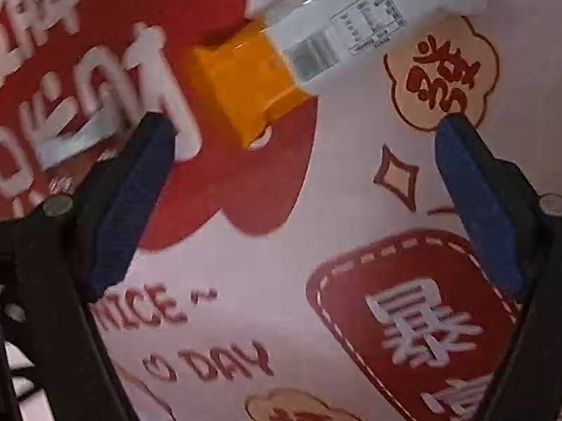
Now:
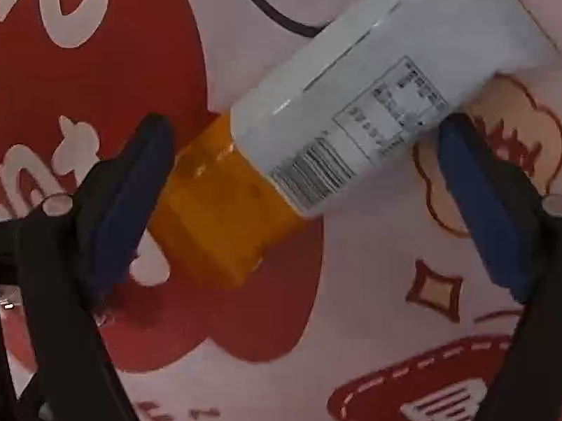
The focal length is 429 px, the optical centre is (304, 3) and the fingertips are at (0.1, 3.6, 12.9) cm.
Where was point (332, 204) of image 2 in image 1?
[325, 87]
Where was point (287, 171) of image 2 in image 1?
[296, 60]
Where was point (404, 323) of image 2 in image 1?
[371, 205]
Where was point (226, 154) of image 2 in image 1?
[253, 48]
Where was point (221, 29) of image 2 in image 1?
out of view
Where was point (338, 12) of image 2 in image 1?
out of view
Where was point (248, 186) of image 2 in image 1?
[267, 65]
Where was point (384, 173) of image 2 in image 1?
[362, 68]
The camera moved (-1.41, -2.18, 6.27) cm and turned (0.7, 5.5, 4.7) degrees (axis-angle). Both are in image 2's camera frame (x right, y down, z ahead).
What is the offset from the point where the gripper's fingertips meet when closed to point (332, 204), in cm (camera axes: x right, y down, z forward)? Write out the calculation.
In image 1: (325, 87)
Lens distortion: too large to triangulate
Estimated depth ≈ 11.1 cm
Right of the camera ≈ 0.8 cm
Down from the camera ≈ 5.7 cm
Offset = (right, down, depth) − fingertips = (0.8, 5.7, 11.1) − (0.1, 3.6, 12.9) = (0.7, 2.1, -1.8) cm
If I closed now, would that point be between the fingertips? maybe
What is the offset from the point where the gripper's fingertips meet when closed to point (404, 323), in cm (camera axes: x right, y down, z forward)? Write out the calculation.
In image 1: (371, 205)
Lens distortion: too large to triangulate
Estimated depth ≈ 11.8 cm
Right of the camera ≈ 3.6 cm
Down from the camera ≈ 11.4 cm
Offset = (right, down, depth) − fingertips = (3.6, 11.4, 11.8) − (0.1, 3.6, 12.9) = (3.5, 7.8, -1.1) cm
If I closed now, would that point be between the fingertips? no
